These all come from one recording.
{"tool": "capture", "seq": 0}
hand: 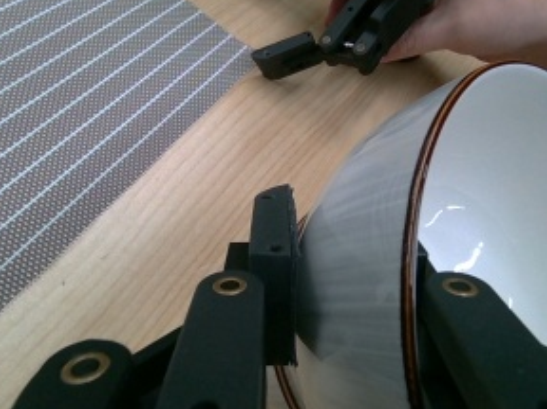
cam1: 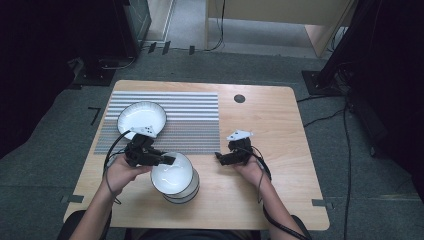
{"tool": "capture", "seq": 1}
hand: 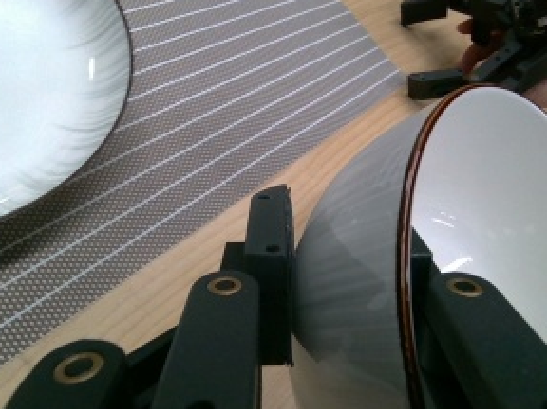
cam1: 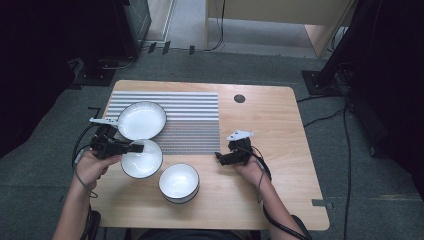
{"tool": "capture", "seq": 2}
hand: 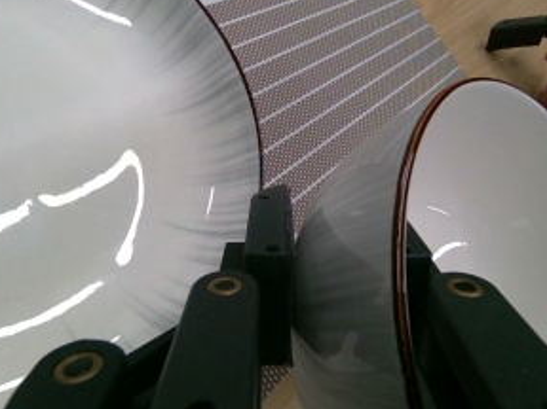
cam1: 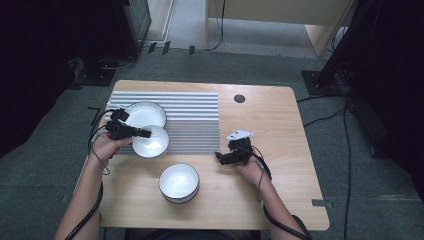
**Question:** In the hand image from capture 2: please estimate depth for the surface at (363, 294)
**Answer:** 7.3 cm

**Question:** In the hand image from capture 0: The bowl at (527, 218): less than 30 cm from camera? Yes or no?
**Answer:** Yes

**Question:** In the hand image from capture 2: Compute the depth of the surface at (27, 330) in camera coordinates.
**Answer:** 11.9 cm

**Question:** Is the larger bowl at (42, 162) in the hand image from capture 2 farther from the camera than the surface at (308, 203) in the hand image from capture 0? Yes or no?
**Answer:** No

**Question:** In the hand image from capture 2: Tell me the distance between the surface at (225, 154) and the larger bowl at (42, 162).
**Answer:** 6.1 cm

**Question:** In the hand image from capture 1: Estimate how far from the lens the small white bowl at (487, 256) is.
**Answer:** 17.7 cm

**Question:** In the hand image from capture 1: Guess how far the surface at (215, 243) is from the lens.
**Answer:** 20.9 cm

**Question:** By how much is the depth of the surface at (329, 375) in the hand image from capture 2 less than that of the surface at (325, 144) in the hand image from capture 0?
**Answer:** 18.7 cm

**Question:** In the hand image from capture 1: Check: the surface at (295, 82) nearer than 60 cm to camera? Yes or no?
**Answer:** Yes

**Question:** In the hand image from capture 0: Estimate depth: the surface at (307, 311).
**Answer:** 8.8 cm

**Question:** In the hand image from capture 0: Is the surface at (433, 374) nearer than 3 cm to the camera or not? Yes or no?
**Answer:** No

